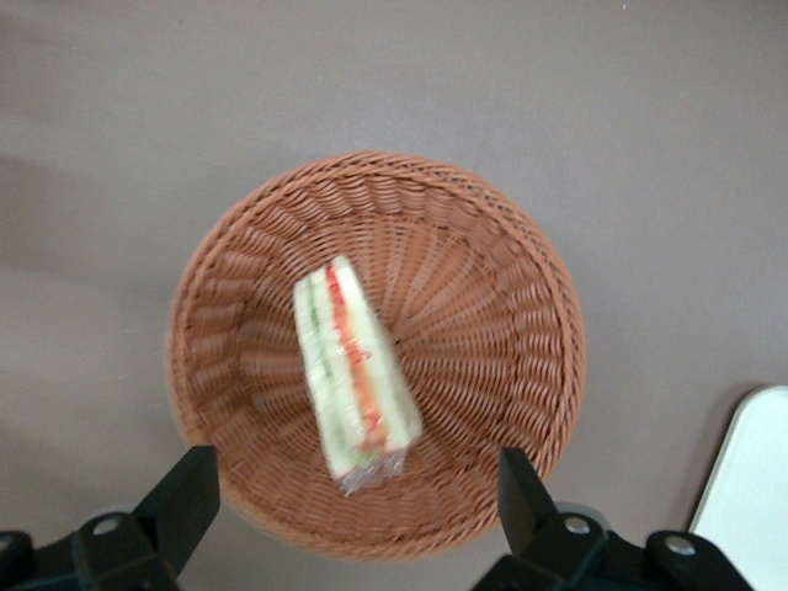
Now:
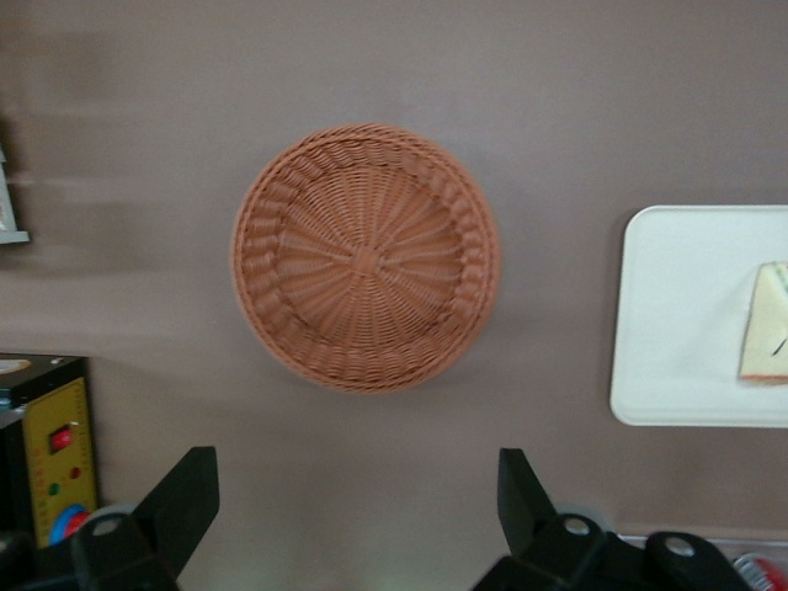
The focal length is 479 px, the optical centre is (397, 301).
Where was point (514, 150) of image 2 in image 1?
[623, 260]
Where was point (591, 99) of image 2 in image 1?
[744, 222]
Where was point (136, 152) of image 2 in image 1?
[77, 96]
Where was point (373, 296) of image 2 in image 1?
hidden
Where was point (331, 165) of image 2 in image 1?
[368, 205]
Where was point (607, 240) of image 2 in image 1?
[709, 414]
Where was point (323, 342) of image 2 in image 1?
[279, 454]
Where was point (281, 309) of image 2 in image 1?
[230, 390]
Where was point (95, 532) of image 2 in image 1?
on the gripper
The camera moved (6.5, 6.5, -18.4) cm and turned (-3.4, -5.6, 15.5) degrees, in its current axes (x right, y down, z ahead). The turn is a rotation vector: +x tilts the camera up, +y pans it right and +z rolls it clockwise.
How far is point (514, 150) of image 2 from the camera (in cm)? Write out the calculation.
Match in image 1: (623, 260)
Lens distortion: small
Corrected for the turn = (623, 260) rotated by (3.4, 5.6, -15.5) degrees = (661, 159)
Disparity in x = 661 - 514 = 147 px
Pixels from centre = 661 - 397 = 264 px
Depth = (focal length × move right - pixels from centre × move ahead) / disparity = (479 × 6.5 - 264 × (-18.4)) / 147 = (3113.5 - (-4857.6)) / 147 = 7971.1 / 147 = 54.2 cm
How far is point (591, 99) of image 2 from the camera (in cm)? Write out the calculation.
Match in image 1: (744, 222)
Lens distortion: small
Corrected for the turn = (744, 222) rotated by (3.4, 5.6, -15.5) degrees = (786, 79)
Disparity in x = 786 - 591 = 195 px
Pixels from centre = 786 - 397 = 389 px
Depth = (focal length × move right - pixels from centre × move ahead) / disparity = (479 × 6.5 - 389 × (-18.4)) / 195 = (3113.5 - (-7157.6)) / 195 = 10271.1 / 195 = 52.7 cm
